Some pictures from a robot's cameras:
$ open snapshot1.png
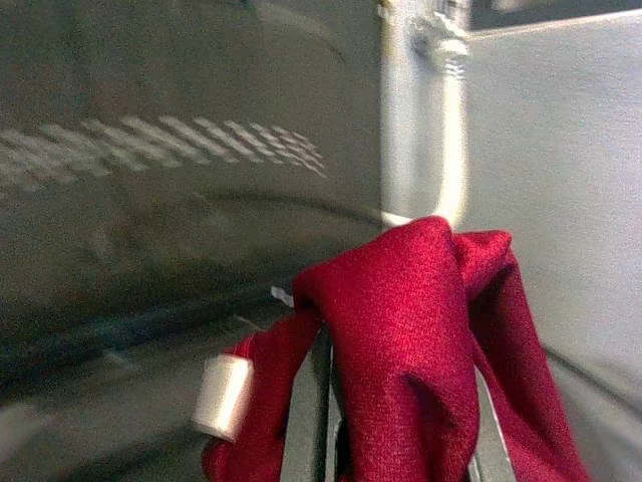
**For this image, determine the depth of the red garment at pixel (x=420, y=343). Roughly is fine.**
67 mm

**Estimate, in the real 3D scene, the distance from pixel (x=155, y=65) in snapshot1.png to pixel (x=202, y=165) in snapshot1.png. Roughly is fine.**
79 mm

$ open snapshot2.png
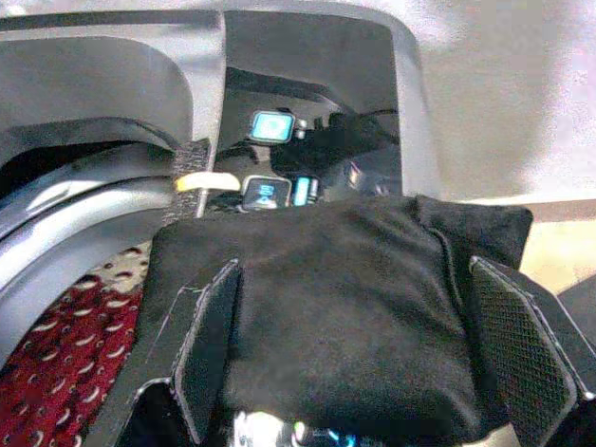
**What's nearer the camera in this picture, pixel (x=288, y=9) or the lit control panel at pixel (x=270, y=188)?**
The lit control panel at pixel (x=270, y=188)

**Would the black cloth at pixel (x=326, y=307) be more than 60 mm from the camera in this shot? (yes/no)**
Yes

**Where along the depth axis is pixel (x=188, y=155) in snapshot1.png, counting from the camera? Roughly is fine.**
323 mm

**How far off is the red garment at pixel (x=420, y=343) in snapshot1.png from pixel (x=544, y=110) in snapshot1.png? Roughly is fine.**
701 mm

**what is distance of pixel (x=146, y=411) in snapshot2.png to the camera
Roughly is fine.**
67 mm

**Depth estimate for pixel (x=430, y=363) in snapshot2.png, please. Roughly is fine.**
102 mm

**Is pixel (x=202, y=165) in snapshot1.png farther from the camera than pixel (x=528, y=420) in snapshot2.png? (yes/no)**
Yes

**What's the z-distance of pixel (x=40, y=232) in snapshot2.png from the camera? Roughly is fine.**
392 mm

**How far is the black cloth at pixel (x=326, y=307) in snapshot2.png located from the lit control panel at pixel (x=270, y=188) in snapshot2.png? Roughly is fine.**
71 mm

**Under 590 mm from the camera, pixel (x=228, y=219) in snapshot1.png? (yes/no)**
Yes

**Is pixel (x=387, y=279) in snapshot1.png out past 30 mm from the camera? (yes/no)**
Yes

